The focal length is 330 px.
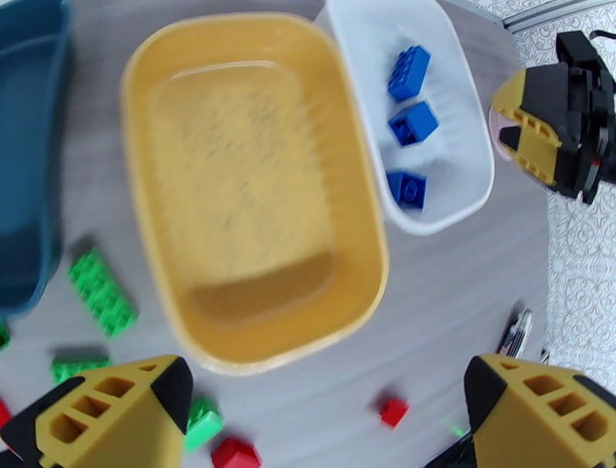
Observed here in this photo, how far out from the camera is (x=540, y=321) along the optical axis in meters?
0.53

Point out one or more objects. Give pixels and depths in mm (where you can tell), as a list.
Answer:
- pen (516, 331): 432 mm
- yellow tub (254, 192): 261 mm
- teal tub (31, 154)

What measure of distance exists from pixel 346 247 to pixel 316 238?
0.091 ft

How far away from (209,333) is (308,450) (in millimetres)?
190

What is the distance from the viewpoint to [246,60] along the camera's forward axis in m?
0.24

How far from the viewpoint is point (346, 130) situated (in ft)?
0.79

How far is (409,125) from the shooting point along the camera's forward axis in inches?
11.79

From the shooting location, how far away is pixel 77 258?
0.20m

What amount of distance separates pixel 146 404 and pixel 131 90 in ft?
0.58

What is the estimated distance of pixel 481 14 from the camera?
0.44 metres

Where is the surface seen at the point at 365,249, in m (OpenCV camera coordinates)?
(0.037, 0.017, 0.256)

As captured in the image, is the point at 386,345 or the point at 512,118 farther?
the point at 386,345

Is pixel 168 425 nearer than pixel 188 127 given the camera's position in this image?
Yes

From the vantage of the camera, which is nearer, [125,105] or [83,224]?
[125,105]

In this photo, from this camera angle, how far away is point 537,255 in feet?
1.63

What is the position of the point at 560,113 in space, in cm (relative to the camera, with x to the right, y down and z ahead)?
(15.6, -7.4, 15.1)

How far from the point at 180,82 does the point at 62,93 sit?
0.11 metres

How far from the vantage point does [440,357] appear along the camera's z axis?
1.238 feet
